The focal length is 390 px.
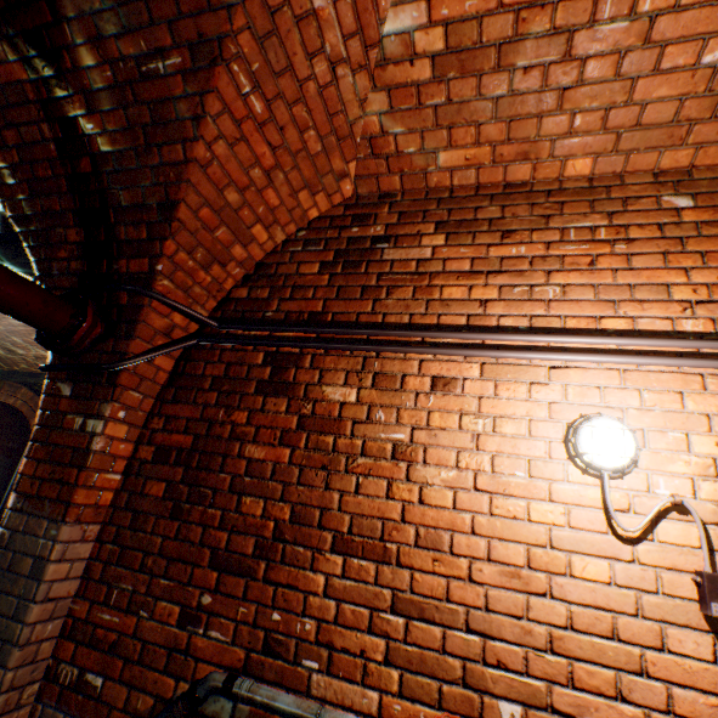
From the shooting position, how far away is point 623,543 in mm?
1537

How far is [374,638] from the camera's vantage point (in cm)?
164

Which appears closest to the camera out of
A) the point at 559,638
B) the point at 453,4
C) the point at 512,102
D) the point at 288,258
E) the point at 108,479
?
the point at 559,638

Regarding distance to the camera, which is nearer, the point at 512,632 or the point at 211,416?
the point at 512,632

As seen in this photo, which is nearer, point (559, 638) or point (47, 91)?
point (559, 638)

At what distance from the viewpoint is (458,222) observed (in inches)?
92.6

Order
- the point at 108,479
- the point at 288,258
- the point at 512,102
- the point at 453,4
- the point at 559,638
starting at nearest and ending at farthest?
1. the point at 559,638
2. the point at 453,4
3. the point at 512,102
4. the point at 108,479
5. the point at 288,258

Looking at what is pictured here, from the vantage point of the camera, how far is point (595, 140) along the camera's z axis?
2.08 meters

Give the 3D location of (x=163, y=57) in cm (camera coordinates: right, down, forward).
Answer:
(-92, -141, 185)

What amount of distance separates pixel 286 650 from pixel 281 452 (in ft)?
2.88

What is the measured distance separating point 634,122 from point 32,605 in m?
3.85

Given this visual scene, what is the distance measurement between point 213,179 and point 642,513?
2.57 metres

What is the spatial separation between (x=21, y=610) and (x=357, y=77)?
10.4 feet

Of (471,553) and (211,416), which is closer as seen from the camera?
(471,553)

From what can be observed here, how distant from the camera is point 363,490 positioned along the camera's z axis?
1.89 metres

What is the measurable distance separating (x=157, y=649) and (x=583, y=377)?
7.91 feet

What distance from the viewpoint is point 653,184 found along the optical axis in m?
2.11

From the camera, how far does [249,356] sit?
2.38 meters

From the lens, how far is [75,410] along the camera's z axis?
2.25 meters

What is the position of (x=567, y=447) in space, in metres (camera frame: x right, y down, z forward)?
(0.93, 0.40, 1.71)

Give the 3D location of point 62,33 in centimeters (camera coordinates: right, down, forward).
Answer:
(-145, -159, 193)

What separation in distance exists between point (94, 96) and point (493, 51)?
202cm

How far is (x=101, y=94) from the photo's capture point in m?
2.02
